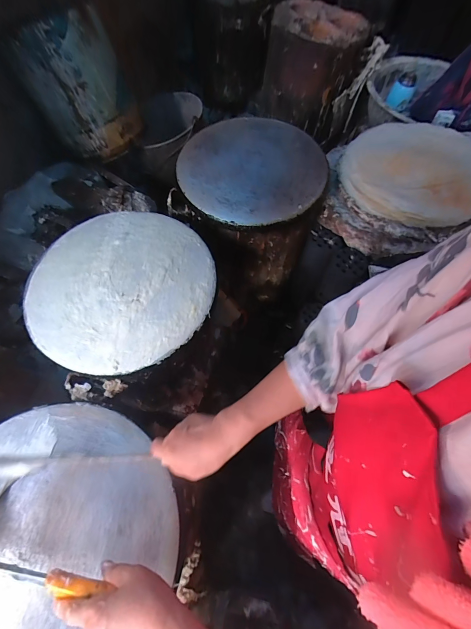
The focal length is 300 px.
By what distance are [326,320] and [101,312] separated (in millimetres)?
414

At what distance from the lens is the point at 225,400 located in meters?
1.376

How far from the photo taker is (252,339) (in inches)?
45.74

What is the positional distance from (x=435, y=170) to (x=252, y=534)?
136.4 cm

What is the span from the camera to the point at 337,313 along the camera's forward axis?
1.238 ft

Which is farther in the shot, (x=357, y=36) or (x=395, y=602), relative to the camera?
(x=357, y=36)

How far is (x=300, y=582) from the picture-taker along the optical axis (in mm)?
1086

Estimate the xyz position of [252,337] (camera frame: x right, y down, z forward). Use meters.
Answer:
(0.066, 0.090, 1.158)

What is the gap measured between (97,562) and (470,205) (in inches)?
40.68

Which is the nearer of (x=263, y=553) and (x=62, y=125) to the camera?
(x=62, y=125)

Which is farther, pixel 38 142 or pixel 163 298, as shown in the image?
pixel 38 142

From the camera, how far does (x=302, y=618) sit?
0.709 m

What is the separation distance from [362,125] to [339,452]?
1476mm

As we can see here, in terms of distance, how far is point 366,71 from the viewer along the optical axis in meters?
1.150

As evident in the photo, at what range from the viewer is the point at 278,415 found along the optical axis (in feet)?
1.290

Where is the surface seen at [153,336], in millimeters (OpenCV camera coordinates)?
(-152, 41, 556)

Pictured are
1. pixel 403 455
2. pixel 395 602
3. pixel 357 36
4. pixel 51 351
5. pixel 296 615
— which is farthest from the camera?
pixel 357 36

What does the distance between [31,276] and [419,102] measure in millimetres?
1622

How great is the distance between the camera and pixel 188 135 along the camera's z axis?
3.265 ft

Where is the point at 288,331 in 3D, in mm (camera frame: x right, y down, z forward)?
(200, 64, 1141)

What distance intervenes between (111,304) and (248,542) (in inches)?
43.20

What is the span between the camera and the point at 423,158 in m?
0.804

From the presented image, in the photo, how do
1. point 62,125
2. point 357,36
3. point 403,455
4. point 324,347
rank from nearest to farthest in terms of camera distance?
point 403,455 < point 324,347 < point 62,125 < point 357,36
